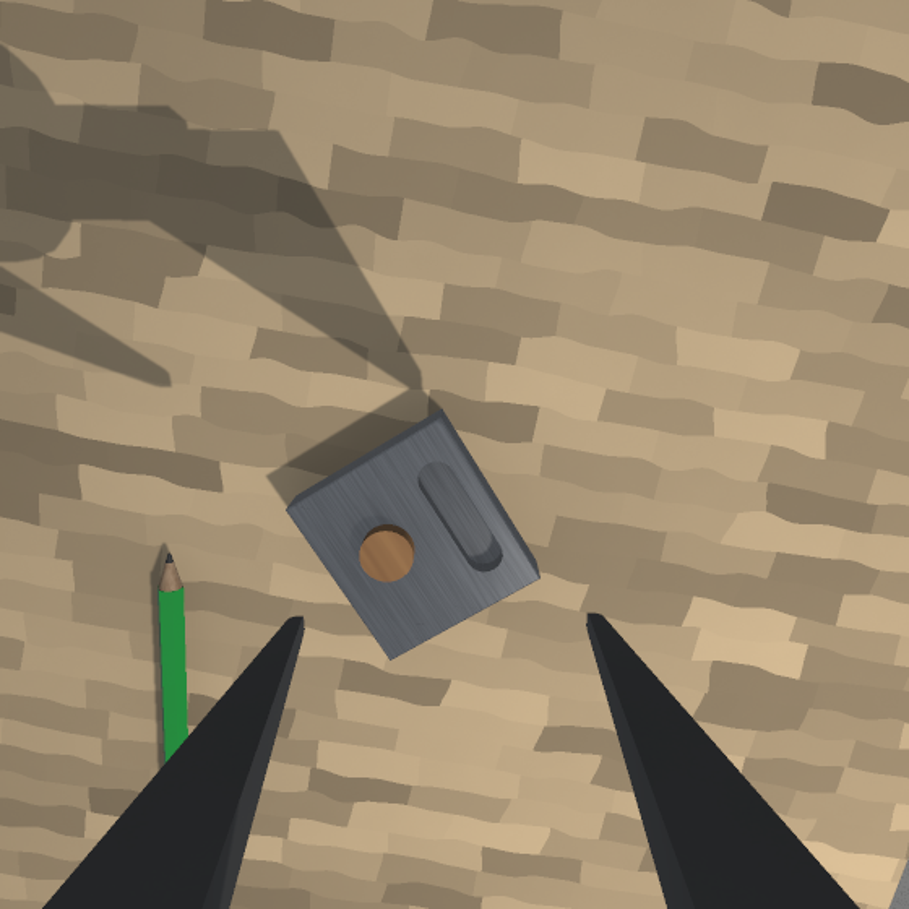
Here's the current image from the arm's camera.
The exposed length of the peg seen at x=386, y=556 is 0.7 centimeters.
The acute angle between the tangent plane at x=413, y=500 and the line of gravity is 89 deg.
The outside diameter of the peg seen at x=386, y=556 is 1.8 centimeters.
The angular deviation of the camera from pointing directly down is 14 deg.
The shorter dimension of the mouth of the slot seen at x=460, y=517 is 1.3 centimeters.
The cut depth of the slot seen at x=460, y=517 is 0.7 centimeters.
